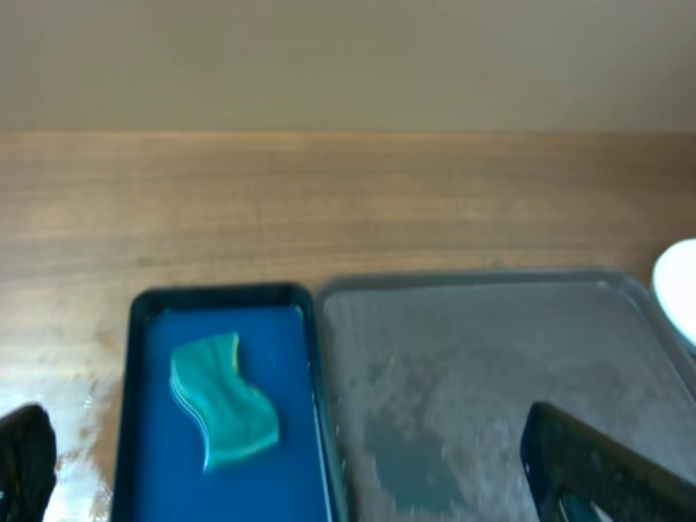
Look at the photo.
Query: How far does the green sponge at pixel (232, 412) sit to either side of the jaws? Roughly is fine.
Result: 5 cm to the left
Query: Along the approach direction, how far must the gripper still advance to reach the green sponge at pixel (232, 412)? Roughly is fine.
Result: ~25 cm
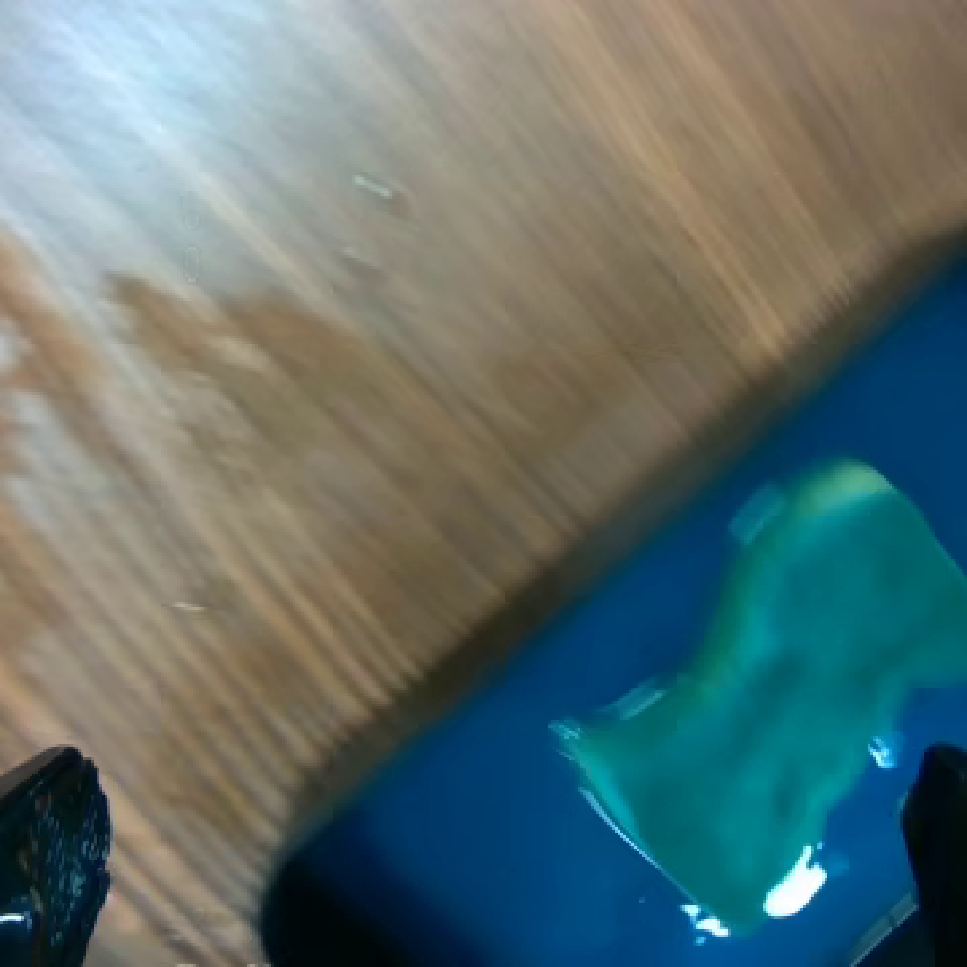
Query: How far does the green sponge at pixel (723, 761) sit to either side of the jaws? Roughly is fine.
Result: 6 cm to the right
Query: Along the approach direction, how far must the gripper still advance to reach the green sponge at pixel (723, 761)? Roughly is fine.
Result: ~10 cm
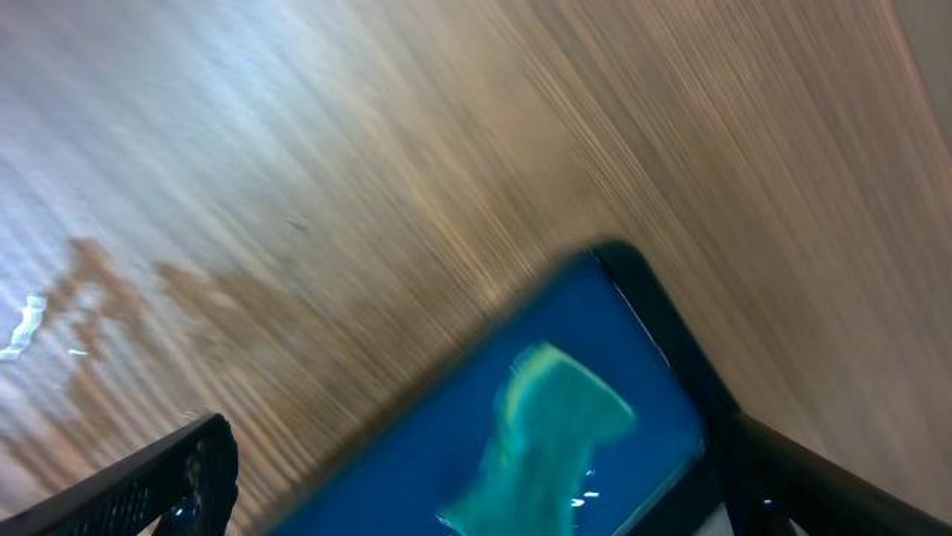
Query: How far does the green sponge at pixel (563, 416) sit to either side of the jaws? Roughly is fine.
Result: 5 cm to the right
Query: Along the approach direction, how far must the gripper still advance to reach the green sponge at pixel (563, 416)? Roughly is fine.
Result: ~13 cm
